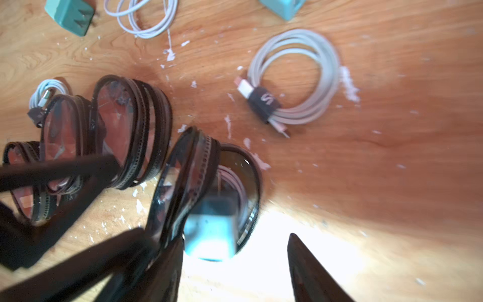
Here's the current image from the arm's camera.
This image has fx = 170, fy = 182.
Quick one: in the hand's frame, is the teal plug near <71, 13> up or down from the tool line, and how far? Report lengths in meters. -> Move the gripper 0.134 m up.
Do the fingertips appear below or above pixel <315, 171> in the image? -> The fingertips appear below pixel <315, 171> in the image.
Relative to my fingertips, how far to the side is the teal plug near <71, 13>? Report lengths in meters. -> It comes to 0.208 m to the left.
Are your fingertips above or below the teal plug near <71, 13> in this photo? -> The fingertips appear below the teal plug near <71, 13> in the photo.
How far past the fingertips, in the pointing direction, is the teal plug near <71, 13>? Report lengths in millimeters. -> 192 mm.
